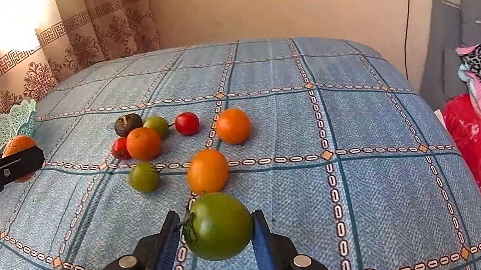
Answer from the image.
line length the green fruit at <218, 226> to the green tomato at <156, 123> ... 0.20 m
direct distance the orange at <207, 172>–the dark round fruit at <126, 123> ... 0.15 m
the green fruit at <218, 226>_width ... 0.03 m
